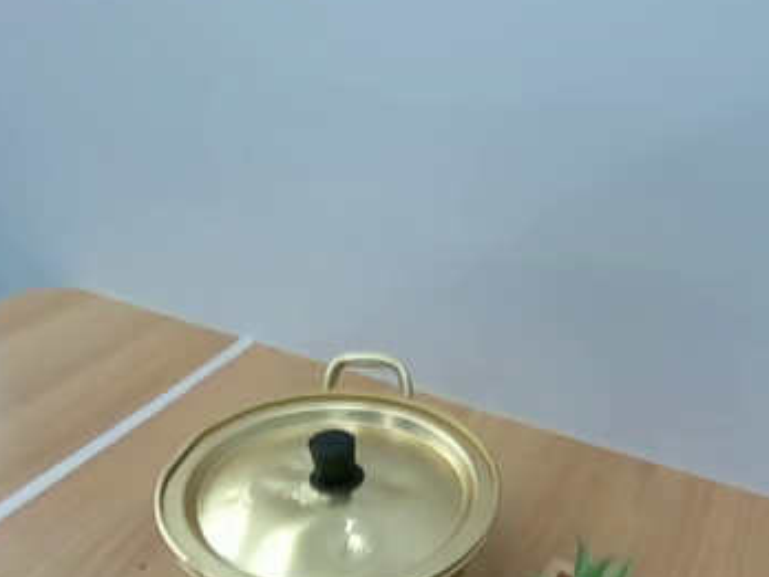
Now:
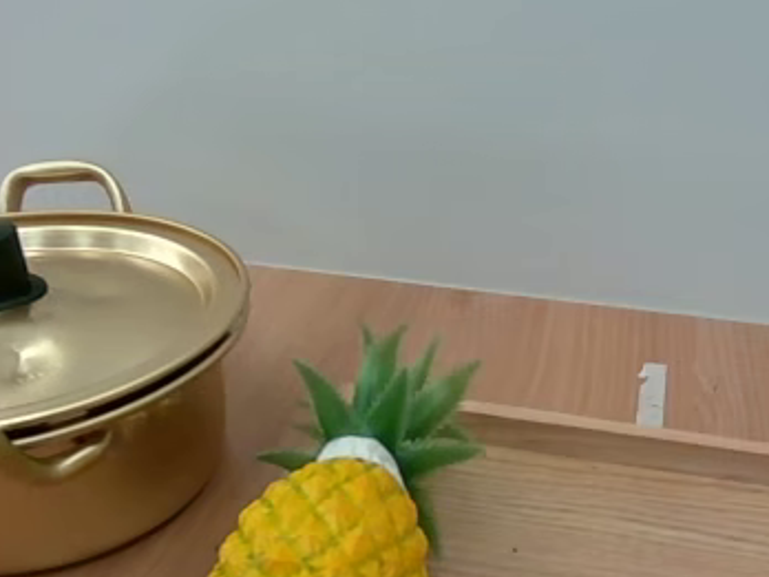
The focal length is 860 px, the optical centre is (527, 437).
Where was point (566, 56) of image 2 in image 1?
[762, 312]
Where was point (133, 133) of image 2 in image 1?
[410, 304]
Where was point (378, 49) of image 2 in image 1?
[613, 281]
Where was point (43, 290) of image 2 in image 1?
[361, 478]
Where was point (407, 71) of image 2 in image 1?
[632, 300]
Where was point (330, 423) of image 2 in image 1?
out of view
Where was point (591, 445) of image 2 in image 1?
out of view
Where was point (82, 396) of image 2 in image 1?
out of view
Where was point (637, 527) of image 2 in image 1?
out of view
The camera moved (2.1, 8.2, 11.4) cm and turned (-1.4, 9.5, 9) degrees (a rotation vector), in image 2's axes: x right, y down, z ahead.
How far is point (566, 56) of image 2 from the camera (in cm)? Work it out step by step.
Same point in image 1: (762, 312)
Lens distortion: small
Without the rotation = (762, 312) rotated by (1.4, -9.5, -9) degrees = (592, 271)
Shift in y = 271 - 56 = 215 px
Pixels from centre = 271 - 437 = -166 px
Depth = (focal length × move down - pixels from centre × move ahead) / shift = (860 × 8.2 - (-166) × 11.4) / 215 = (7052 - (-1892.4)) / 215 = 8944.4 / 215 = 41.6 cm
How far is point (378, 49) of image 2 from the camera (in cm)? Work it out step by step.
Same point in image 1: (613, 281)
Lens distortion: small
Without the rotation = (613, 281) rotated by (1.4, -9.5, -9) degrees = (443, 259)
Shift in y = 259 - 49 = 210 px
Pixels from centre = 259 - 437 = -178 px
Depth = (focal length × move down - pixels from centre × move ahead) / shift = (860 × 8.2 - (-178) × 11.4) / 210 = (7052 - (-2029.2)) / 210 = 9081.2 / 210 = 43.2 cm
